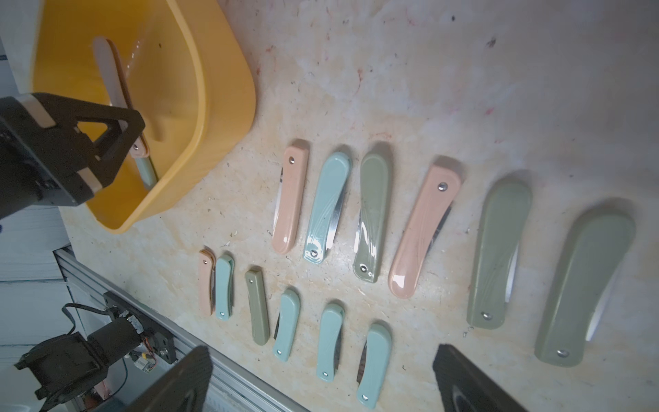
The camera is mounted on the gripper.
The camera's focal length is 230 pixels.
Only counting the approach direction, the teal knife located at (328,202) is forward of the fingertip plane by 11.5 cm.
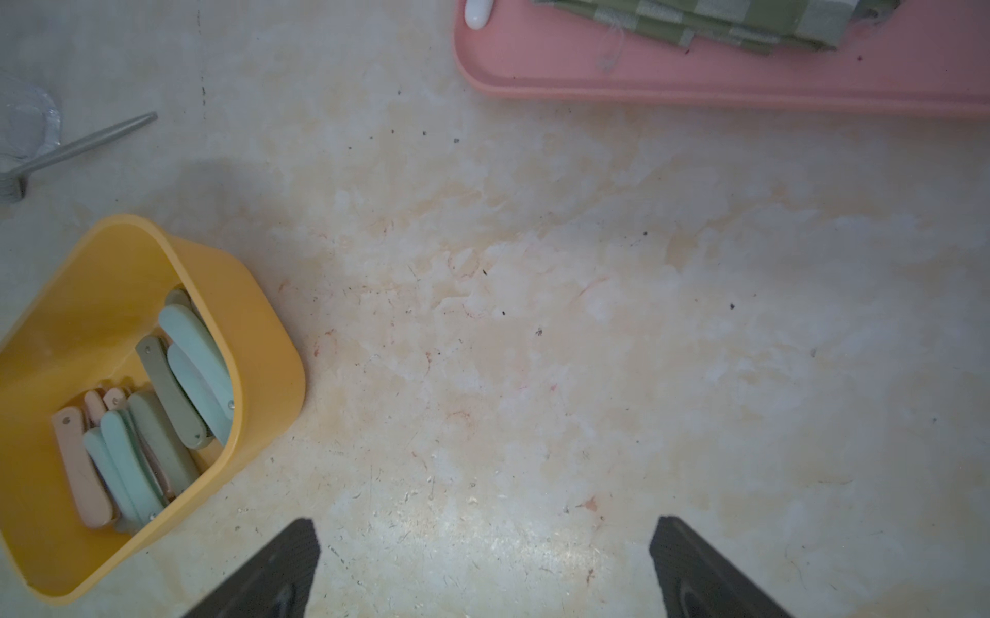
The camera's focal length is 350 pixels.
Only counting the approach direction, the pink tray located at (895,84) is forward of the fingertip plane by 13.7 cm.
